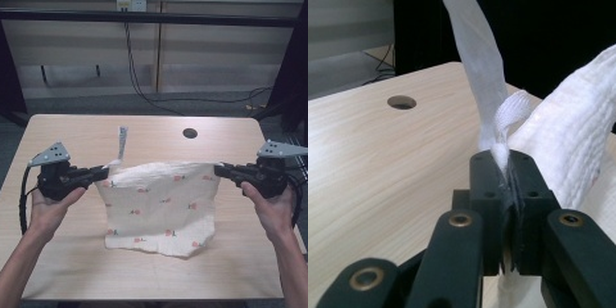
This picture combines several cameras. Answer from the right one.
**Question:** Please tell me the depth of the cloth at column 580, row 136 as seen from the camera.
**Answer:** ~0.167 m

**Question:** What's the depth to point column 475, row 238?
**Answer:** ~0.063 m

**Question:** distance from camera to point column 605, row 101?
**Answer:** ~0.196 m

